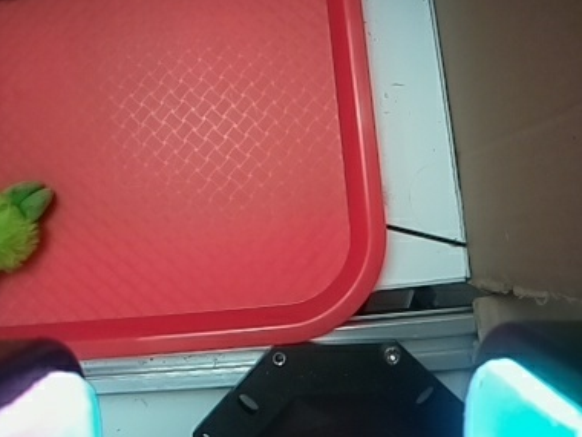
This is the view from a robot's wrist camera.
Question: How far does the spot at pixel 398,160 lie from the point of view of this shot, in inches? No need to be exact.
Answer: Maybe 12 inches.

Question: How far does the spot at pixel 219,233 lie from the point of view of this shot, in inches? No need to be exact.
Answer: Maybe 11 inches.

Question: How far does the spot at pixel 297,158 lie from the point of view of this shot, in inches? No need to be exact.
Answer: Maybe 12 inches.

Question: How far does the spot at pixel 323,290 lie from the point of view of this shot, in inches? No need to be exact.
Answer: Maybe 11 inches.

